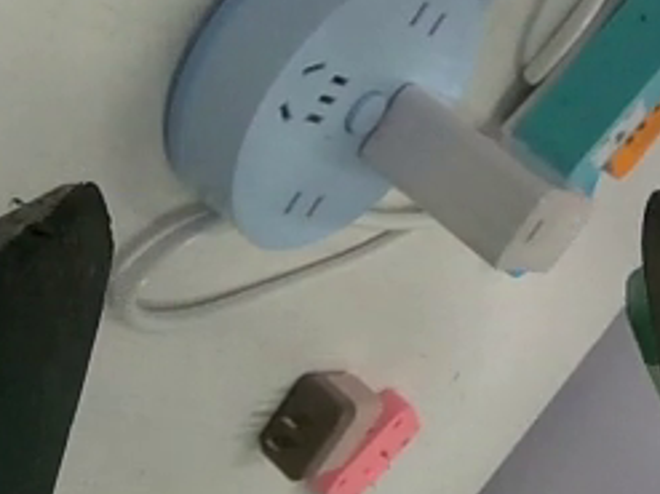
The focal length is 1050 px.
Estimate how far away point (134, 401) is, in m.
0.363
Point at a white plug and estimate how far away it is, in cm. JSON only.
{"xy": [463, 177], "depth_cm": 30.2}
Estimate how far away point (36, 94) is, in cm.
24.8
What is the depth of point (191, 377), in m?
0.384
